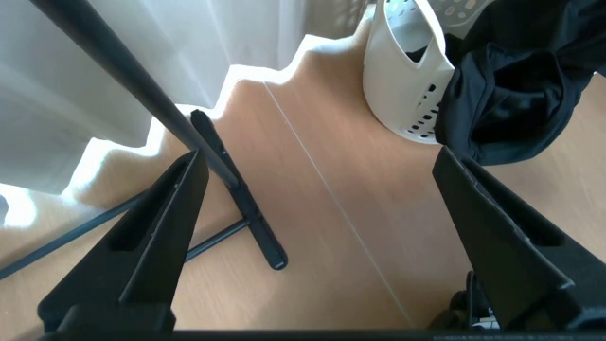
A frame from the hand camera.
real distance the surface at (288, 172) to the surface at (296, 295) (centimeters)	26.9
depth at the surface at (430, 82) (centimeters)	46.8
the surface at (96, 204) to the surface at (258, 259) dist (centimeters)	39.1
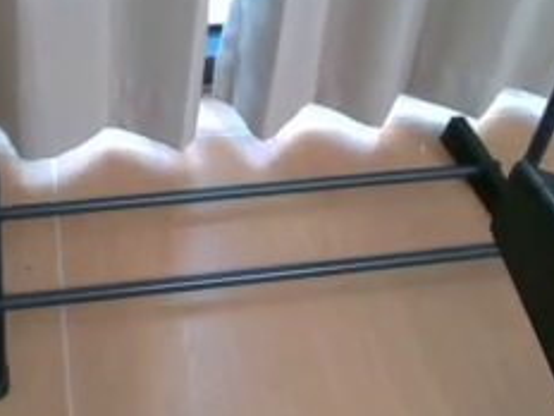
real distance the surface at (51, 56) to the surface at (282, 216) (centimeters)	40.8
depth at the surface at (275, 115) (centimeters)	124.4
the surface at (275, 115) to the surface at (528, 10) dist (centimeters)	40.2
